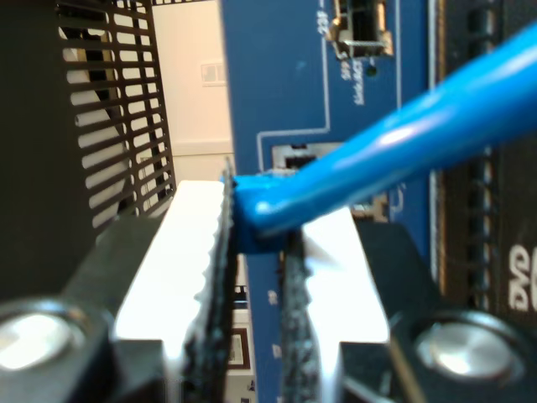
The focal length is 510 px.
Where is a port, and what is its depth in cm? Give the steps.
Pixel: (357, 34)
Opposite edges: (329, 29), (387, 29)
Apparent size = 387 - 329 = 58 px
Physical size ~ 1.2 cm
Depth = focal length * physical size / apparent size = 510 * 1.2 / 58 = 10.6 cm
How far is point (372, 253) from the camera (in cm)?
8.4
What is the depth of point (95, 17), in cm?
37.4
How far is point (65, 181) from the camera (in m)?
0.329
